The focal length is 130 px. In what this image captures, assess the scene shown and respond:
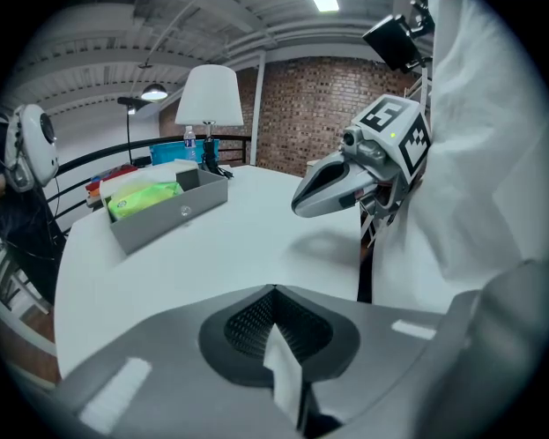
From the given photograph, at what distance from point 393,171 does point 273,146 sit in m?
2.474

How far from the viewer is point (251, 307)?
0.242 feet

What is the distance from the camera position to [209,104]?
0.882 ft

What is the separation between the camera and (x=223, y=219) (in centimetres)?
25.5

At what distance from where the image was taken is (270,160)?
237.5 cm

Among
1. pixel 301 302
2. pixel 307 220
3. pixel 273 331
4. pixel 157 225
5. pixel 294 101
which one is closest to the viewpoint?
pixel 301 302

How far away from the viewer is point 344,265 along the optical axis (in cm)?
18.5

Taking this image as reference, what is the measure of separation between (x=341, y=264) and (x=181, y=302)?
216 mm

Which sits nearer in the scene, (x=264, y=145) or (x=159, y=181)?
(x=159, y=181)

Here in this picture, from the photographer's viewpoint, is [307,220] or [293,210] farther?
[307,220]

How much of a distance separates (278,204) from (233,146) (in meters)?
2.729

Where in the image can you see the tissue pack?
[145,197]

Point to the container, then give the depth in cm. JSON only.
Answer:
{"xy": [181, 213], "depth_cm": 21.5}

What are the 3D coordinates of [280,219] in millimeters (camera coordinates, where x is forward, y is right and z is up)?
(278, 13, 1)

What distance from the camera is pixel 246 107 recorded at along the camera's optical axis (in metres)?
2.092

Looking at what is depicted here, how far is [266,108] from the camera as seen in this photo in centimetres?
197.0

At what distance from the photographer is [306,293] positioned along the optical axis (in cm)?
9.0

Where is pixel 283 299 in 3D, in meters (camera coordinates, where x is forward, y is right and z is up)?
(0.091, 0.007, -0.060)

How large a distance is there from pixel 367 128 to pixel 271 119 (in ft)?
8.282
